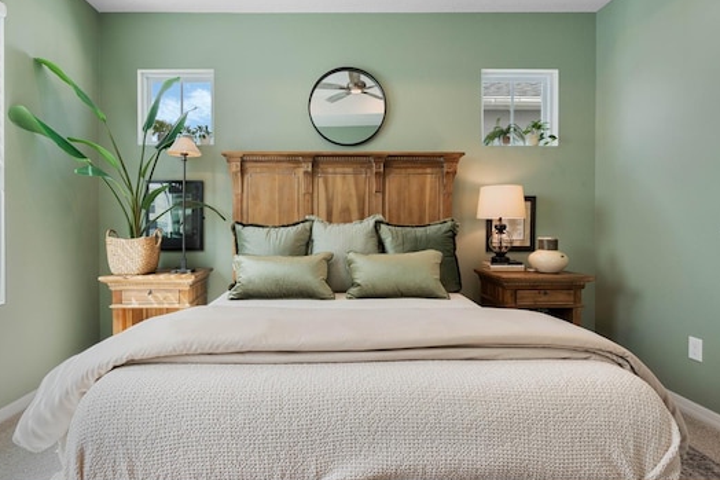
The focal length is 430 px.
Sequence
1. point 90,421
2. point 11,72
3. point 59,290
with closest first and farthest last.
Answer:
point 90,421
point 11,72
point 59,290

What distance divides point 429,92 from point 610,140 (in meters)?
1.44

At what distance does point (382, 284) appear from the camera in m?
2.53

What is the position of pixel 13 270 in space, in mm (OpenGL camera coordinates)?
(-2080, -181, -2433)

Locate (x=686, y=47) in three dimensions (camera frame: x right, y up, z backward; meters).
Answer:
(1.97, 1.17, -2.71)

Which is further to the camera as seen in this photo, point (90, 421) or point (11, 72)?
point (11, 72)

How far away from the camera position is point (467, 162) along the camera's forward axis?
354 centimetres

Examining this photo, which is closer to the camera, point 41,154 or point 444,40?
point 41,154

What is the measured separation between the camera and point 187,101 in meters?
3.47

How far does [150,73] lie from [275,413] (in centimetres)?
324

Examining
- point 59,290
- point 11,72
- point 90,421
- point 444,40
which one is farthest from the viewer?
point 444,40

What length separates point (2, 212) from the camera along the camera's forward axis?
233 cm

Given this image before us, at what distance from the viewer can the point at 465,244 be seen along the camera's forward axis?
357 centimetres

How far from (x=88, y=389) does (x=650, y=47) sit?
3721mm

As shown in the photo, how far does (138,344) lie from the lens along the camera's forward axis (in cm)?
136

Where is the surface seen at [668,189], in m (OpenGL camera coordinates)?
(1.97, 0.33, -2.89)

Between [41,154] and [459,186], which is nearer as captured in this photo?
[41,154]

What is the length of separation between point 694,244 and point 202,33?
374 cm

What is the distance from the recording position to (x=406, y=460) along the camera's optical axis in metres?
1.20

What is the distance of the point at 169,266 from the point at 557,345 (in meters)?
2.93

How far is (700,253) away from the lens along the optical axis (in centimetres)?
269

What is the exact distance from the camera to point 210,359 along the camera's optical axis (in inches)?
53.9

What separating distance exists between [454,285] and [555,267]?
2.68ft
